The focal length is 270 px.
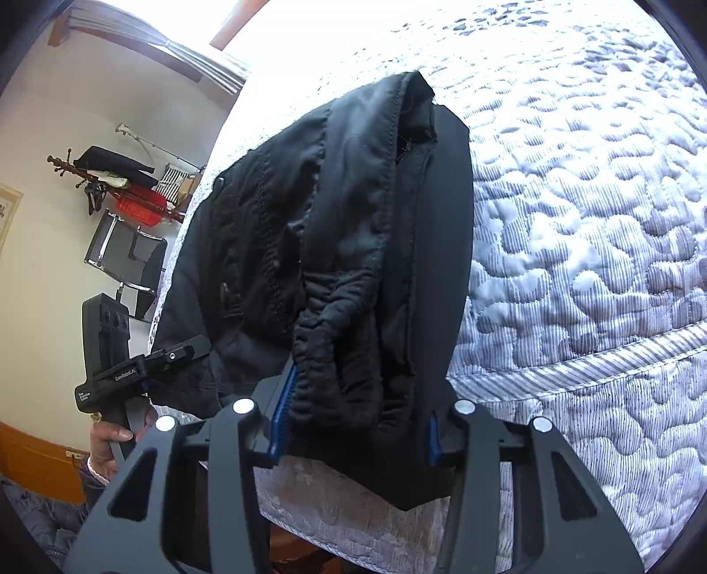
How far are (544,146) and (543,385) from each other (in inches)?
6.23

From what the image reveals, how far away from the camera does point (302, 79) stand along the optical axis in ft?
1.913

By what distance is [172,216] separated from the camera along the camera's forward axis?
186.7 centimetres

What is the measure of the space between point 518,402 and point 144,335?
238.2 centimetres

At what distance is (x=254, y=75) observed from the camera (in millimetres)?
1095

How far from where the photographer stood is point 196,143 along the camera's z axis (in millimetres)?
1972

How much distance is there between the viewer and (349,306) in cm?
11.0

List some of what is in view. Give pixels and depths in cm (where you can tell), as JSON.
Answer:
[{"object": "bed", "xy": [574, 220], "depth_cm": 12.1}, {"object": "chair", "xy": [128, 261], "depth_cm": 147.1}, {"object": "pants", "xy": [353, 198]}, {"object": "coat rack", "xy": [66, 167]}]

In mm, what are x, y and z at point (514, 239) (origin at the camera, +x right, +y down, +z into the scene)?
(99, -33, 147)

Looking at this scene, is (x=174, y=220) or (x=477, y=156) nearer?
(x=477, y=156)

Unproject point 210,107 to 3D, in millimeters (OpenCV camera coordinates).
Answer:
(-1249, -1573, 1681)

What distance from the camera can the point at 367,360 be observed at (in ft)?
0.371

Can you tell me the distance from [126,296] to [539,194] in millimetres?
2190

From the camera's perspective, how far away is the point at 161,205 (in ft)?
5.695

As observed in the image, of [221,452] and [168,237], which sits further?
[168,237]

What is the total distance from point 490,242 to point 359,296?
0.336ft

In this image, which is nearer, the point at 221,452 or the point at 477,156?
the point at 221,452

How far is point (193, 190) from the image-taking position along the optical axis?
80.31 inches
